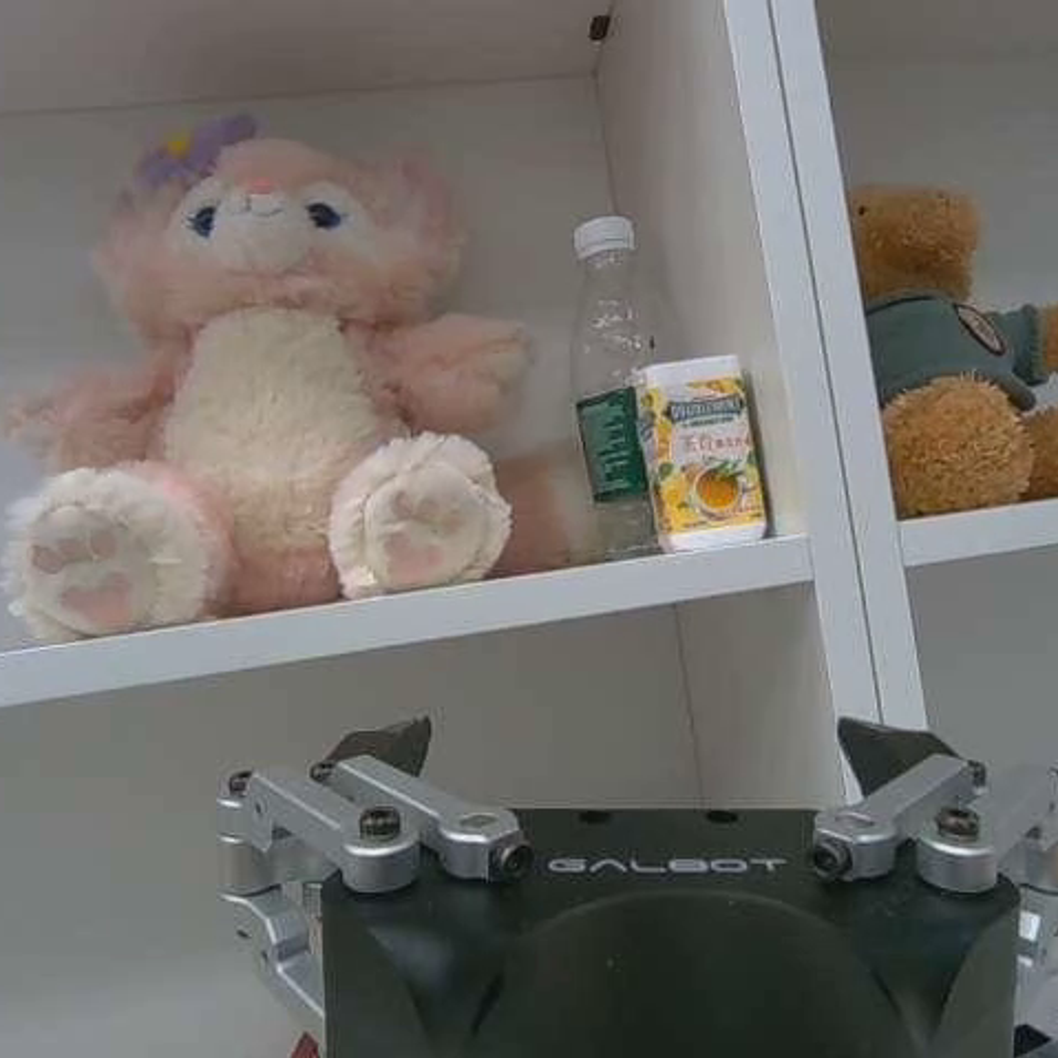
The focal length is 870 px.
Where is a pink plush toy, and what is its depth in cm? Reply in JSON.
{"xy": [283, 462], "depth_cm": 39.0}
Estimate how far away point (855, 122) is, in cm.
60.0
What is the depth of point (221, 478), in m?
0.387
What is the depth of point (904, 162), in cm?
60.4
